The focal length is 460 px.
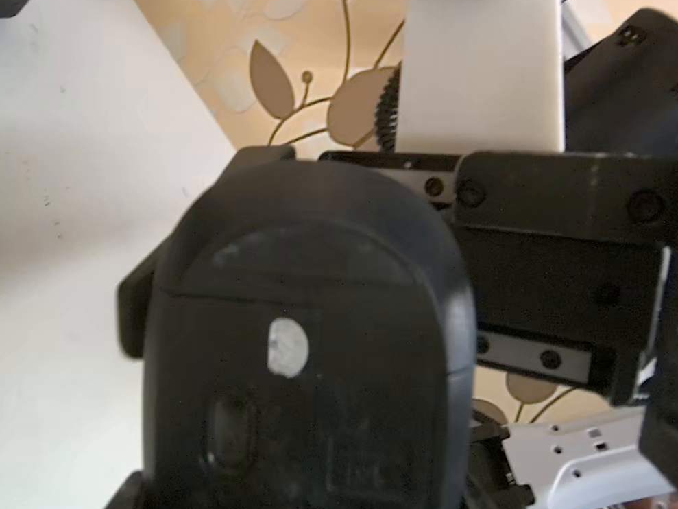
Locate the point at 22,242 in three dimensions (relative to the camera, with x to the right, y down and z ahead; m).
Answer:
(-0.213, -0.008, 0.291)

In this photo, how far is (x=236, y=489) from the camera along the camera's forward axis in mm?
78

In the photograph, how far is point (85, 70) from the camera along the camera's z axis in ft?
1.480

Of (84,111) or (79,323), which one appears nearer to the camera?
(79,323)

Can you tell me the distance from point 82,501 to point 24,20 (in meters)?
0.408

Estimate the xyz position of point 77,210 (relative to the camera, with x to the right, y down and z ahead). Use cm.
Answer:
(-20.7, -3.3, 34.5)

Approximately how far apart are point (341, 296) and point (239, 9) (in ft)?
2.169

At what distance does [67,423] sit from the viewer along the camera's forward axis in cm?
25.8

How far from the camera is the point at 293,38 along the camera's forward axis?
62.6 cm

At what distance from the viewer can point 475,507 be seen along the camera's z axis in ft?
0.280

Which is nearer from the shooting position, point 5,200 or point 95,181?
point 5,200

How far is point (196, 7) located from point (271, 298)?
2.269 feet

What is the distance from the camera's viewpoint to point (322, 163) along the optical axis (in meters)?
0.088

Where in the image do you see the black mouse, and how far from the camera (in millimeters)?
(306, 323), 78 millimeters

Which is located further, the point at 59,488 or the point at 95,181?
the point at 95,181

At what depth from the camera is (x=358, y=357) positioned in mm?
78

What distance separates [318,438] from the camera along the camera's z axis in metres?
0.078

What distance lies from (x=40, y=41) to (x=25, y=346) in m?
0.310
